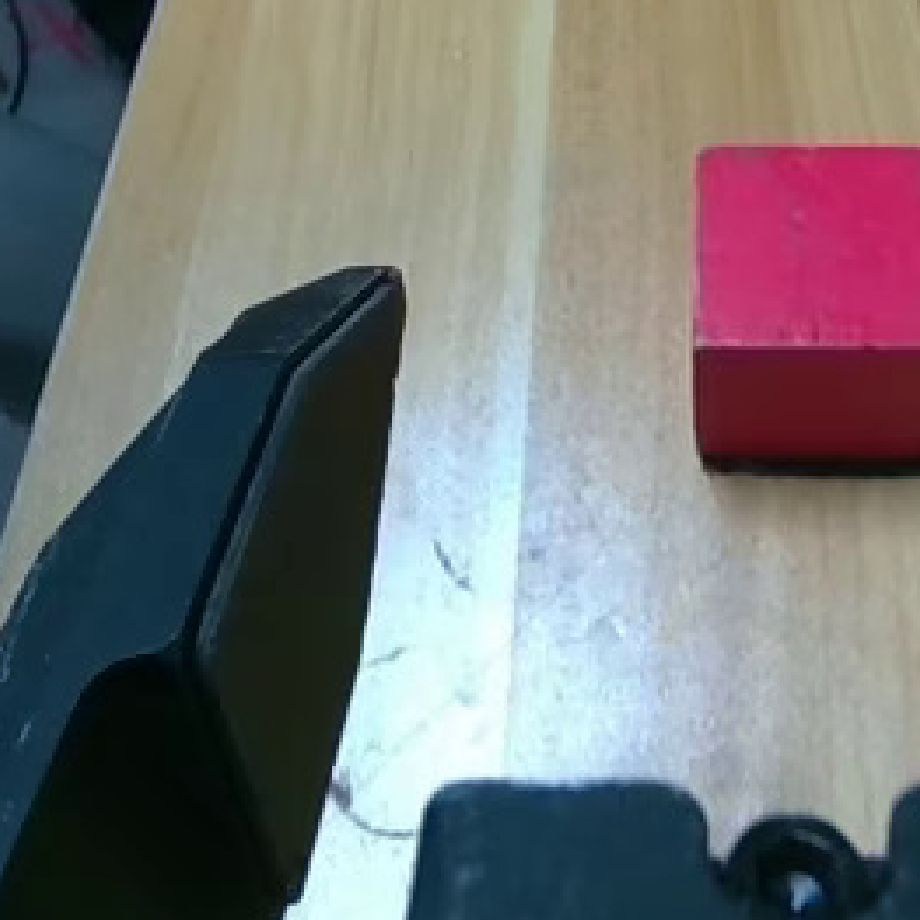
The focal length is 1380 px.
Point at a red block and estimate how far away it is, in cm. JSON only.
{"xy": [820, 306], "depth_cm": 21.3}
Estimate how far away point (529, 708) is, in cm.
21.7
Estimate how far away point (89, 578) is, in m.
0.082
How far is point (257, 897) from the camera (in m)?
0.089
